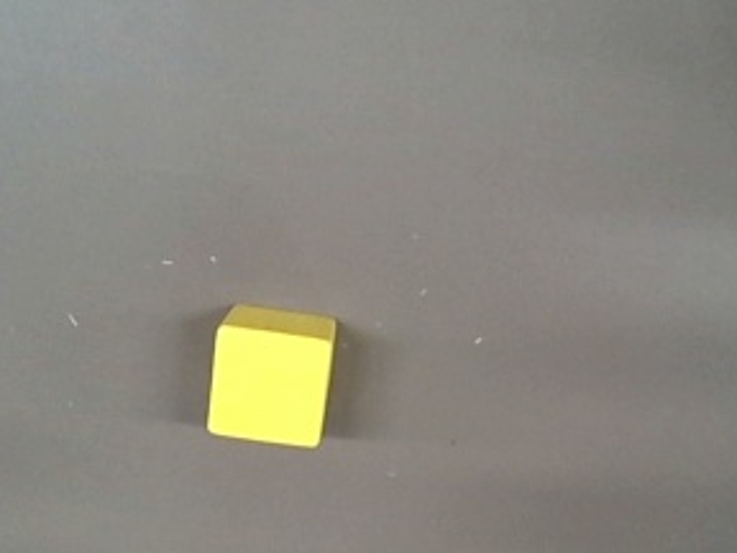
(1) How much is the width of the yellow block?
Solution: 1.9 in.
